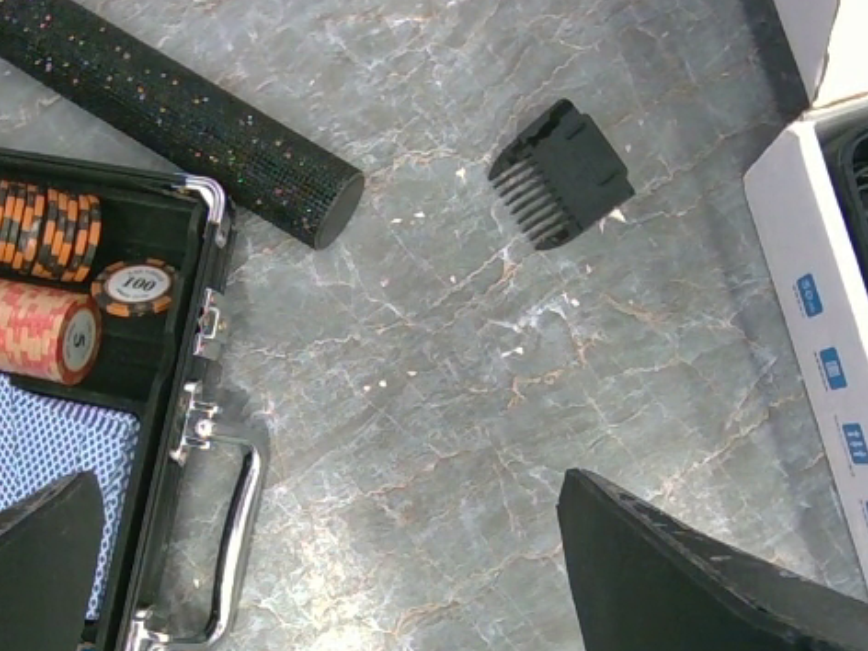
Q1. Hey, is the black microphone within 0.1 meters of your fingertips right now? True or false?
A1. false

